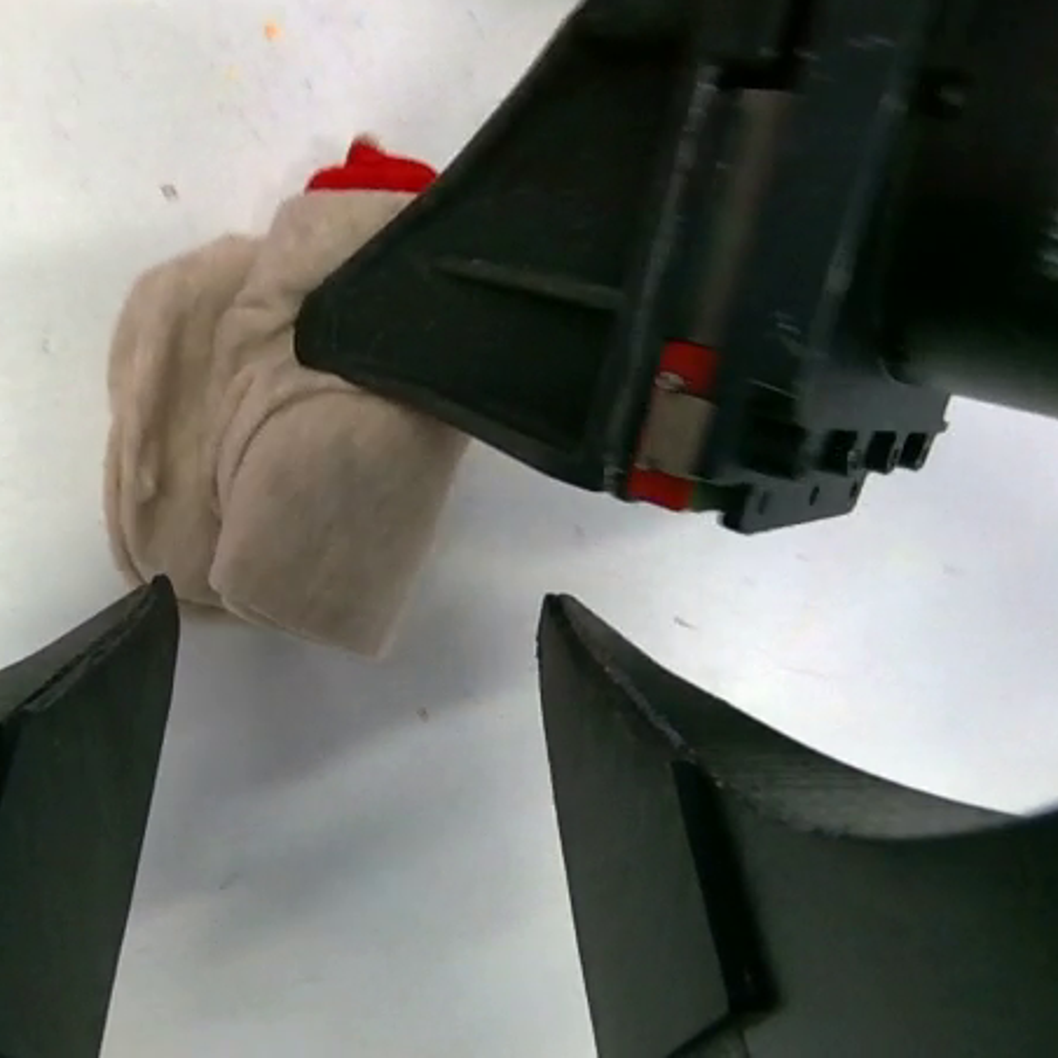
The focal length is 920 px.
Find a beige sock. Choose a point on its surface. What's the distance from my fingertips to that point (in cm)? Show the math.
Where the fingertips would meet: pixel (357, 611), depth ≈ 14.9 cm
Beige sock: pixel (270, 485), depth ≈ 15.8 cm
Forward = object depth - fingertip depth = 15.8 - 14.9 = 0.9 cm
Right of the fingertips ≈ -1.5 cm
Down from the fingertips ≈ -2.1 cm
Total distance = √(forward² + right² + down²) = √(0.9² + (-1.5)² + (-2.1)²) = 2.7 cm
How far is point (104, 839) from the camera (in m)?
0.111
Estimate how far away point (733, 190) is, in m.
0.102
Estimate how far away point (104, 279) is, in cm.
18.4
